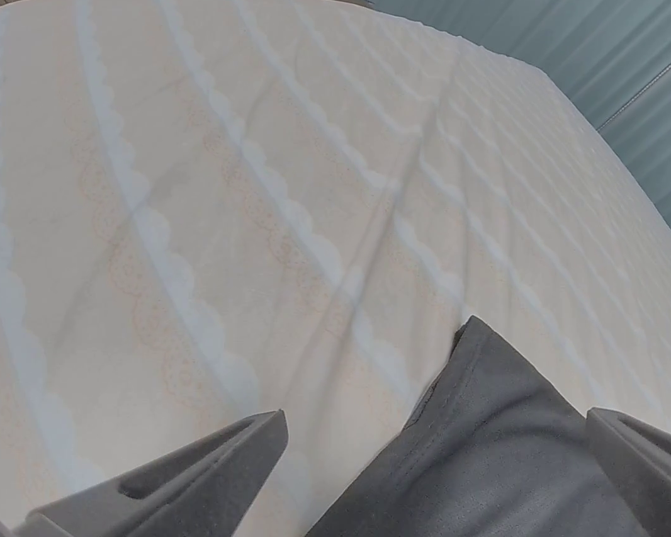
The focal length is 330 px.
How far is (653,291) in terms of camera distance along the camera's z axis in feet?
1.257

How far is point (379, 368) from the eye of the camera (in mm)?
172

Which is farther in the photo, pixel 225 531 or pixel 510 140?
pixel 510 140

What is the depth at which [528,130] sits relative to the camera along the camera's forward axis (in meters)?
0.464

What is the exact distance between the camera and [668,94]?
29.28 inches

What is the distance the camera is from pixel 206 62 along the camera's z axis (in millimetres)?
239

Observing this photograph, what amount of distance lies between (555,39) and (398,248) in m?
1.543

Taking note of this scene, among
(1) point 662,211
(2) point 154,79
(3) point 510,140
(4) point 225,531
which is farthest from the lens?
(1) point 662,211

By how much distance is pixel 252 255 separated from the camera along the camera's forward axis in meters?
0.179

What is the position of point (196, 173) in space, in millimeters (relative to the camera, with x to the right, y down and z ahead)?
(-84, -54, 190)

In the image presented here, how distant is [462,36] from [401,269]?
1726 millimetres

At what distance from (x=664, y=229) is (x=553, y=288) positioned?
87.9 centimetres

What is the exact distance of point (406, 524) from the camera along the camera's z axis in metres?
0.127

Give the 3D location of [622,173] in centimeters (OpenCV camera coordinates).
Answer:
(84.0, -29.2, 70.4)

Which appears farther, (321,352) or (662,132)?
(662,132)

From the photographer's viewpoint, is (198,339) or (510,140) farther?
(510,140)

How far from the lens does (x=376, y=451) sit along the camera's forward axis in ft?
0.488

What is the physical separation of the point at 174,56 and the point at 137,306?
0.202 metres

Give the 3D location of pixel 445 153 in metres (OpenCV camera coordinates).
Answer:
(0.108, -0.118, 0.306)

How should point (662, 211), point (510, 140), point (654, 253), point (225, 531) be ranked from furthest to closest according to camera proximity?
point (662, 211) > point (654, 253) > point (510, 140) > point (225, 531)

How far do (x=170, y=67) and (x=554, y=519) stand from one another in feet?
1.346

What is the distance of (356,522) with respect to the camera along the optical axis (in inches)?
4.87

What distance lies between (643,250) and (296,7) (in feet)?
2.375
